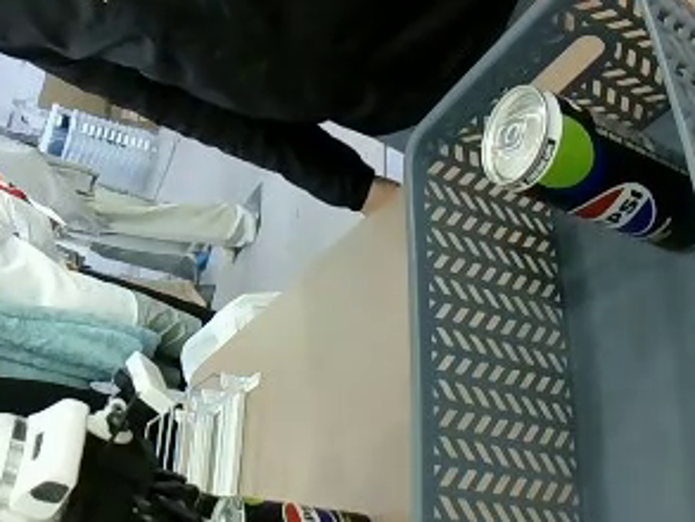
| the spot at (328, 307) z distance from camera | 968 mm. |
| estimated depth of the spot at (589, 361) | 558 mm. |
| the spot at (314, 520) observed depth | 707 mm. |
